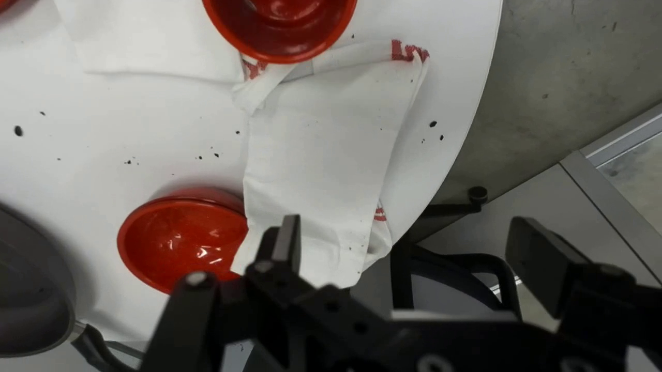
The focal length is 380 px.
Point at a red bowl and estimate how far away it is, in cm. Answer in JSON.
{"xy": [281, 31], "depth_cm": 29.9}
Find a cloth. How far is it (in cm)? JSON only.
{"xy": [325, 122], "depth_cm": 36.2}
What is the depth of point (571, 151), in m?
1.28
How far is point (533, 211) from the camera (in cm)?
124.4
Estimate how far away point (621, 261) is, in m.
0.99
